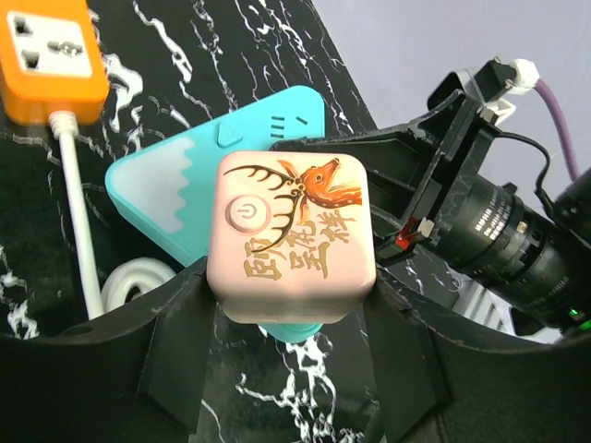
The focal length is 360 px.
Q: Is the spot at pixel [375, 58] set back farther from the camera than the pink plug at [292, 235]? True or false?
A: true
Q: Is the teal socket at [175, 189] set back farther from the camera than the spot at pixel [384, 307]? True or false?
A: true
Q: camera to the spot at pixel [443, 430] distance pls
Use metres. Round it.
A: about 0.07 metres
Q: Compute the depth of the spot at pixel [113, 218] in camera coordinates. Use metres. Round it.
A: about 0.23 metres
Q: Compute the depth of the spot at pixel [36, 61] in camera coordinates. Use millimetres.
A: about 192 millimetres
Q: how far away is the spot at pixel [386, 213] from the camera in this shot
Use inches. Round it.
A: about 7 inches
